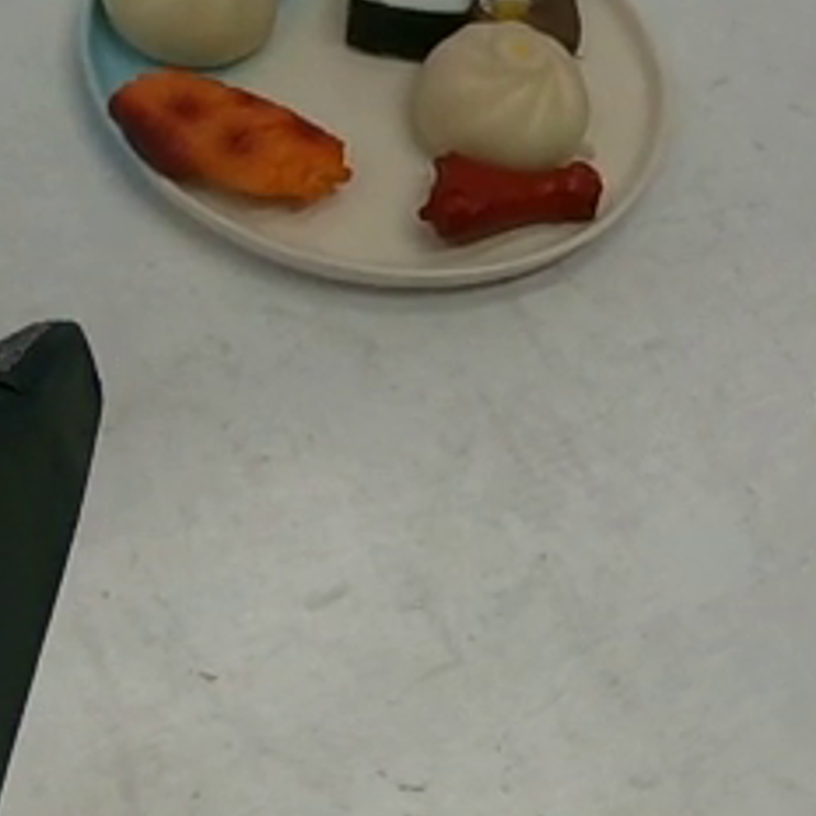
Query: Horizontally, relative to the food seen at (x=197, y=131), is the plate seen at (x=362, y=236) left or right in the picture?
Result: Right
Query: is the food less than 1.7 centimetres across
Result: No
